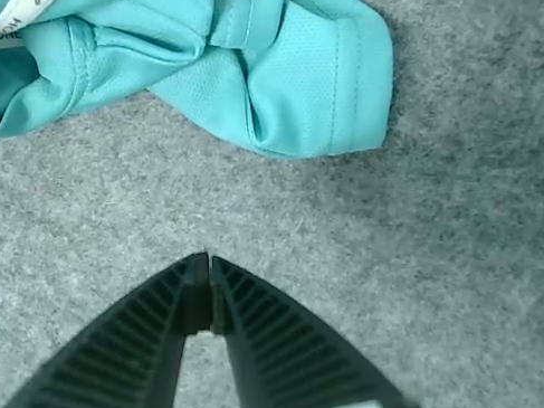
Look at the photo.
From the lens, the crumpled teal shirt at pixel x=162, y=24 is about 15 cm away.
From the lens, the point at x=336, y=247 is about 19 cm away.
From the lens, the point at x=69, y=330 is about 21 cm away.
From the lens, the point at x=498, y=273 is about 19 cm away.
